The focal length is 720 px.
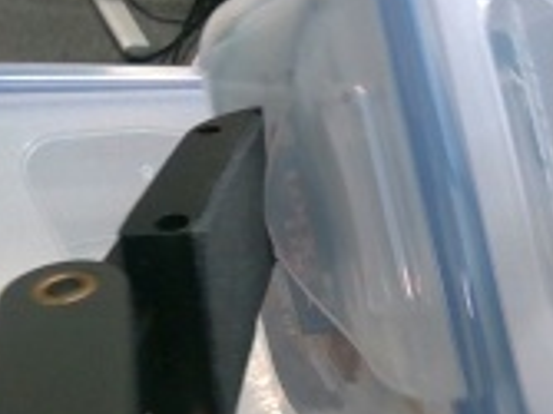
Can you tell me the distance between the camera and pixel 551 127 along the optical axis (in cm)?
12.7

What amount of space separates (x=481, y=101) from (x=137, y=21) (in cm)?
180.6

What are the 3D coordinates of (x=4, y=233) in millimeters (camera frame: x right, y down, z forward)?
(-46, 4, 132)

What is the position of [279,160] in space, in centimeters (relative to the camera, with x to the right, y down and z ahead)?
(0.1, -0.9, 13.5)

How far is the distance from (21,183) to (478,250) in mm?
85

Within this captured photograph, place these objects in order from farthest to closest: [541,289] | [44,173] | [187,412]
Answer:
[44,173], [541,289], [187,412]

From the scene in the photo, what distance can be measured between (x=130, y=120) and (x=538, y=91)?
8.7 centimetres

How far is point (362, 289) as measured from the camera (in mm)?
119

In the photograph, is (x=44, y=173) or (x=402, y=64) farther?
(x=44, y=173)

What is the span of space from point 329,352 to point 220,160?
49 mm

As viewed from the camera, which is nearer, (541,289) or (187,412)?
(187,412)

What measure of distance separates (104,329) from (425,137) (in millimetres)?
50

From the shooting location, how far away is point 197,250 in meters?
0.09

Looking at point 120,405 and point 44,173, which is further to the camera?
point 44,173

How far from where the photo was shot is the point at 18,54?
1.54 m

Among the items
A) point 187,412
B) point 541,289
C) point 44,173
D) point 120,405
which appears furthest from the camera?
point 44,173

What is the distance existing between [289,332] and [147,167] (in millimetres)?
47

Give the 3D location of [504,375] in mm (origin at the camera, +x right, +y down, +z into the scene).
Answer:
(35, 26, 106)

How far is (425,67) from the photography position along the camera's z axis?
9.9 cm

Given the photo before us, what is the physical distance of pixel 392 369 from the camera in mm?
118

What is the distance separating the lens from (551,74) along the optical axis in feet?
0.43

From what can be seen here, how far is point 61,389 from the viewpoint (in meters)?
0.07

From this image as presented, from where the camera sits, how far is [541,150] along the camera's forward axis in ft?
0.40
